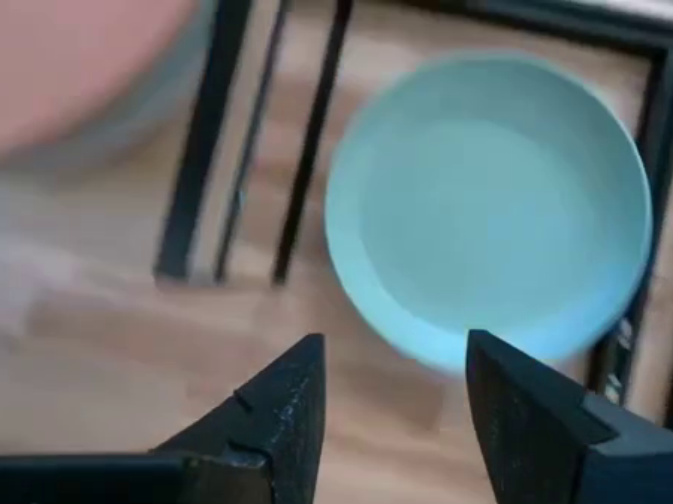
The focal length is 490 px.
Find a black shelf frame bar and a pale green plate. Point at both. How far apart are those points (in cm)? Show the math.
Black shelf frame bar: pixel (661, 39), depth ≈ 31.6 cm
Pale green plate: pixel (488, 223), depth ≈ 32.4 cm
Gap in the image plane ≈ 16.5 cm
Depth gap = 32.4 - 31.6 = 0.8 cm
Total distance = sqrt(gap in the image plane^2 + depth gap^2) = sqrt(16.5^2 + 0.8^2) = 16.5 cm
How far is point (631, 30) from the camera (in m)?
0.32
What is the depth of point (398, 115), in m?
0.32
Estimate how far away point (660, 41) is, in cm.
31.7
